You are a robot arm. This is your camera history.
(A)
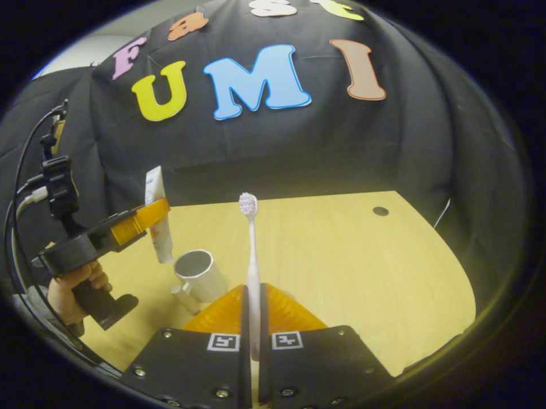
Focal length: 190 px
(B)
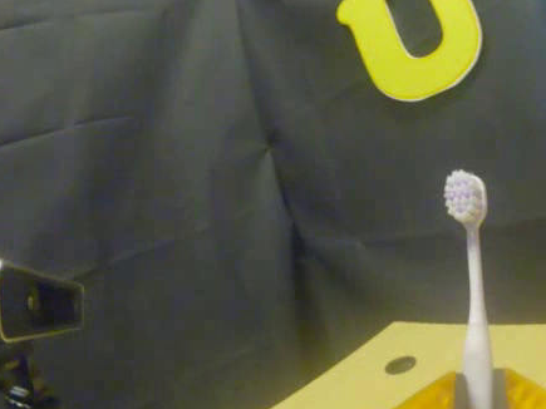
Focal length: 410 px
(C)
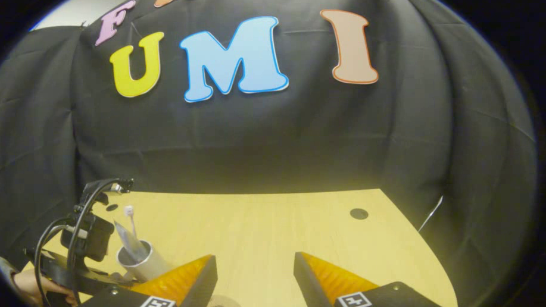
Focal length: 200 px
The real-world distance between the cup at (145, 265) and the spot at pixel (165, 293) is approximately 24 cm.
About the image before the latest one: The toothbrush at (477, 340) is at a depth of 13 cm.
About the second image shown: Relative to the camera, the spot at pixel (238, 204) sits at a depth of 110 cm.
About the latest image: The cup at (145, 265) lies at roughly 21 cm from the camera.
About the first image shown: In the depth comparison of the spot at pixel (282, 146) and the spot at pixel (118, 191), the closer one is the spot at pixel (282, 146).
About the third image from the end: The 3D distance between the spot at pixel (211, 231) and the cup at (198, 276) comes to 31 cm.
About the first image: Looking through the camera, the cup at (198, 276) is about 26 cm away.
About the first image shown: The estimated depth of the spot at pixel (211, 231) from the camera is 56 cm.
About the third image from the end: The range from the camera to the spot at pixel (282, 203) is 69 cm.
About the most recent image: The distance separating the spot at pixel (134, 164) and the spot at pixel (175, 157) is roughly 24 cm.
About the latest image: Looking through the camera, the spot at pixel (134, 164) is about 69 cm away.
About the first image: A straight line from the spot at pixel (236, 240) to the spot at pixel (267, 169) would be 33 cm long.
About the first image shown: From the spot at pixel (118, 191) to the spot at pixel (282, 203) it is 96 cm.
